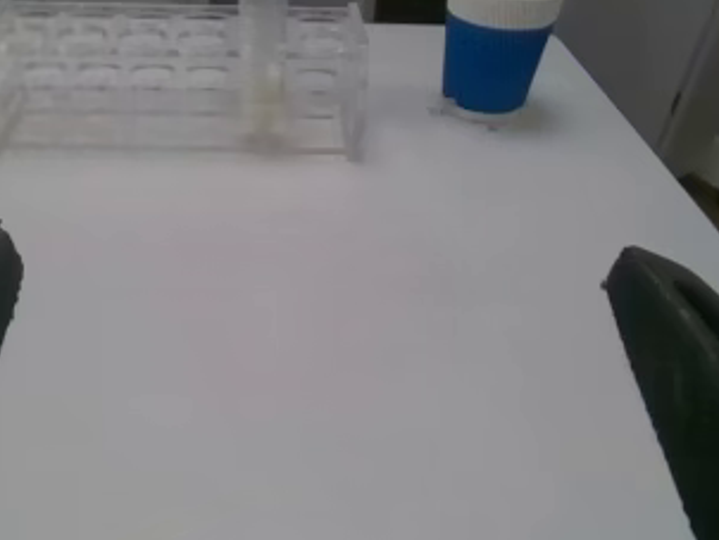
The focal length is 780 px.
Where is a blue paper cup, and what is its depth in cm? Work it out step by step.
Location: (501, 20)
Opposite edges: (445, 37), (545, 42)
Size in pixels = √((545 − 445)² + (42 − 37)²) = 100 px
Physical size ≈ 6.4 cm
Depth = focal length × physical size / size in pixels = 780 × 6.4 / 100 = 49.9 cm
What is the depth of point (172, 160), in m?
0.486
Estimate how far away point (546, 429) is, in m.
0.323
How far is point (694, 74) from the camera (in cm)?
152.8
